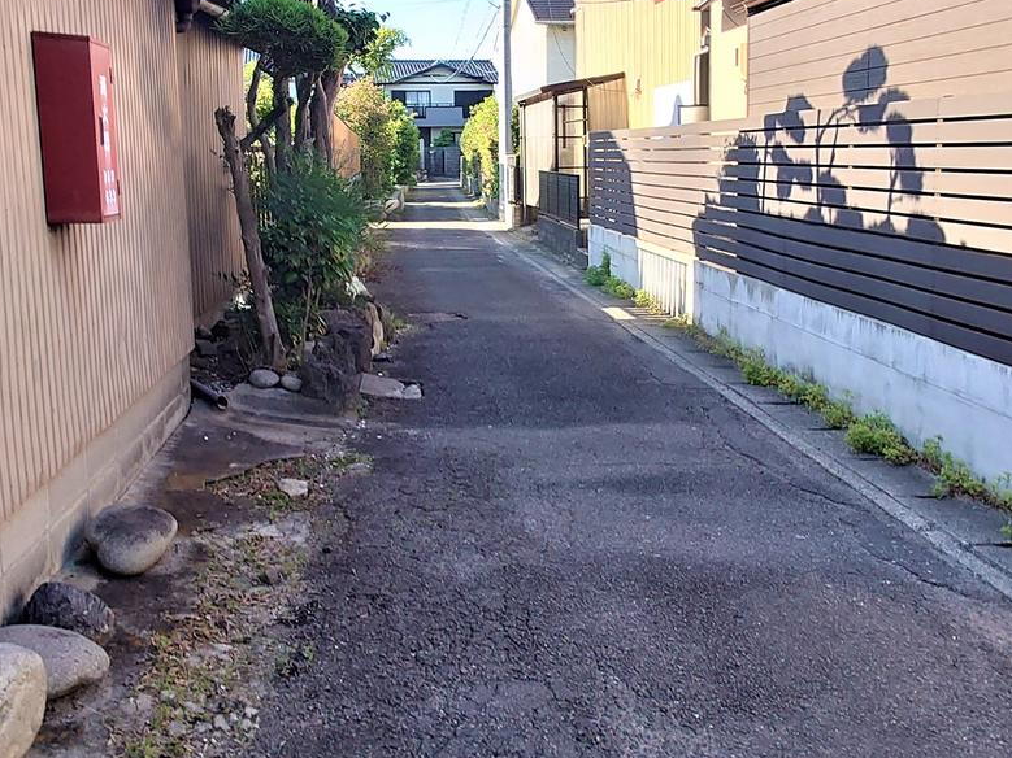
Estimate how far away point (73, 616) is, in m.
3.373
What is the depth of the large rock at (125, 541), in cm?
398.2
